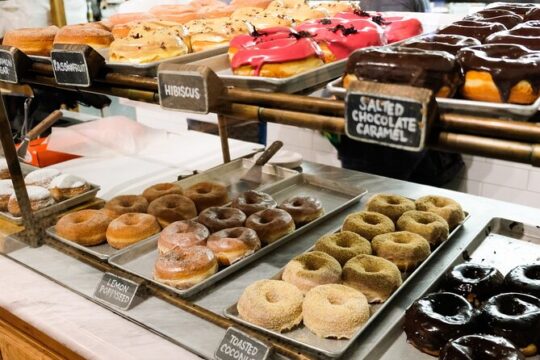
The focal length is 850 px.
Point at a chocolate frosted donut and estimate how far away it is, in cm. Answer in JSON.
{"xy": [442, 42], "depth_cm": 105.9}
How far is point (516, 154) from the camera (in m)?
0.859
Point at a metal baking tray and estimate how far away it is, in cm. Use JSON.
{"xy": [279, 192], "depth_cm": 155.9}
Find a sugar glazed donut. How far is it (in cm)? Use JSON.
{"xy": [335, 311], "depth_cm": 109.2}
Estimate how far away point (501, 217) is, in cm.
139.3
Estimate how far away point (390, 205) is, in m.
1.392
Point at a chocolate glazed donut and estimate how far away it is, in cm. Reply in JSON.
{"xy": [438, 321], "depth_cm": 107.6}
